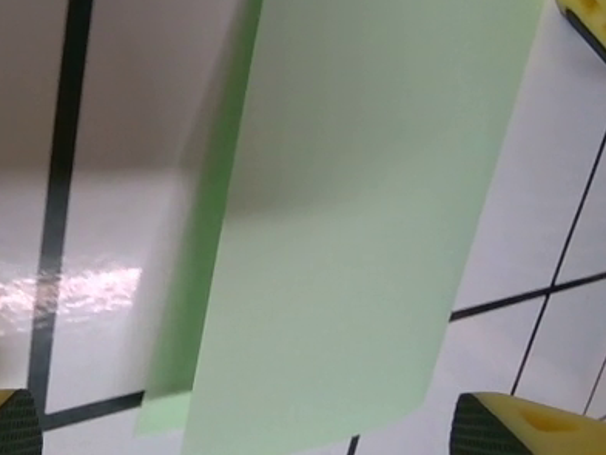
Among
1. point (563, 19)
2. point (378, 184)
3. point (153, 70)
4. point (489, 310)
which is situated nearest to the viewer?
point (153, 70)

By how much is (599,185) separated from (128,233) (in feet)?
0.643

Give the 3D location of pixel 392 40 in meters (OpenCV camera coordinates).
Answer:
(0.019, -0.040, 0.133)

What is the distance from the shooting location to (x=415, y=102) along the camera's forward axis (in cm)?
14.6

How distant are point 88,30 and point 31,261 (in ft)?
0.124

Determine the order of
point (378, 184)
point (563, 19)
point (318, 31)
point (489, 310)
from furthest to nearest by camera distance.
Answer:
point (489, 310)
point (563, 19)
point (378, 184)
point (318, 31)

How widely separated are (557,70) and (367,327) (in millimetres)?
95

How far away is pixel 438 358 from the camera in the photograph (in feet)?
0.668

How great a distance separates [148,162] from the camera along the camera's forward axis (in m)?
0.103

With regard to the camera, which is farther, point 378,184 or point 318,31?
point 378,184

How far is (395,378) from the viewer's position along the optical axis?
190mm

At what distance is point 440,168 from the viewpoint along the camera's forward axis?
164 millimetres

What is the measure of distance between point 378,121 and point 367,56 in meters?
0.016

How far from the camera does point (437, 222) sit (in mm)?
172

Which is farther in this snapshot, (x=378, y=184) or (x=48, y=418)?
(x=378, y=184)

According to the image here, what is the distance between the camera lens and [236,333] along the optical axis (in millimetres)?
134

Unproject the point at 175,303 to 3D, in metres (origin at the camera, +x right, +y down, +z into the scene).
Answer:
(-0.025, 0.015, 0.119)

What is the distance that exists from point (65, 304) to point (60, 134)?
30 millimetres

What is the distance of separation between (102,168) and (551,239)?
18.0 centimetres

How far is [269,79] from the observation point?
0.373 ft

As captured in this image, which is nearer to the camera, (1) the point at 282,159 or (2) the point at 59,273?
(2) the point at 59,273

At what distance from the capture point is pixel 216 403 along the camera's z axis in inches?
5.45

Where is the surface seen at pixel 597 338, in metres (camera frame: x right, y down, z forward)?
(0.139, 0.052, 0.309)
